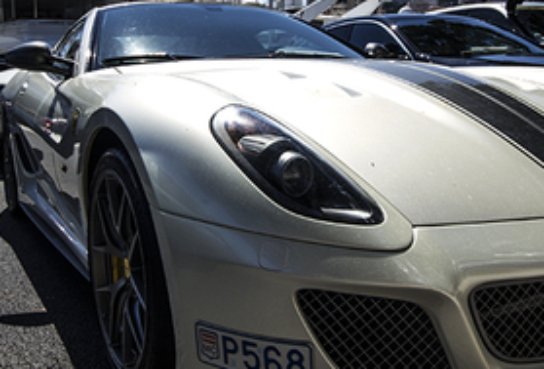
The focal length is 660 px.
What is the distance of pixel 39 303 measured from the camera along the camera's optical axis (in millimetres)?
2683

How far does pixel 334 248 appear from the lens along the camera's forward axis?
1.35 m

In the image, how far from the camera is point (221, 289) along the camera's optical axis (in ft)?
4.75

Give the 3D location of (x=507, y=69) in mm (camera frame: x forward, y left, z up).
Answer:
(2989, -1071, 527)

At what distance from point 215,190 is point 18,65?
1.67 metres

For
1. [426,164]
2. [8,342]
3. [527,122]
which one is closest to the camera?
[426,164]

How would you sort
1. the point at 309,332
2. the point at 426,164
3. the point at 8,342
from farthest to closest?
the point at 8,342, the point at 426,164, the point at 309,332

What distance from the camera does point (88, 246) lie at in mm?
2153

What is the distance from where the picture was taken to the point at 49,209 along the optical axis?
9.60 feet

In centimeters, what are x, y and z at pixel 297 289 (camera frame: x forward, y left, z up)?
(136, -5, -21)

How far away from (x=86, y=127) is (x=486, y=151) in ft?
4.08

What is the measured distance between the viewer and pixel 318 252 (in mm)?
1355

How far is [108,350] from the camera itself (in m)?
2.00

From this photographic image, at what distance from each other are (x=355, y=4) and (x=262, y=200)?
36.9 meters

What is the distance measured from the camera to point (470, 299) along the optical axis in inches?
53.0

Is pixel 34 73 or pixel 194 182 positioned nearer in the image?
pixel 194 182

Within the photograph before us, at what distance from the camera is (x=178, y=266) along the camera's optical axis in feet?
5.01

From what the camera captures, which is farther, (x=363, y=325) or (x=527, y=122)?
(x=527, y=122)

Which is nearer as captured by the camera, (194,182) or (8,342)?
(194,182)

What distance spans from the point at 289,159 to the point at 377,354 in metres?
0.46

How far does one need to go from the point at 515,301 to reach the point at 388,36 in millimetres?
4375

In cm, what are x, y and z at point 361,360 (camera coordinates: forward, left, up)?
(136, -18, -35)

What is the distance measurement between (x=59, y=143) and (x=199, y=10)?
97 centimetres
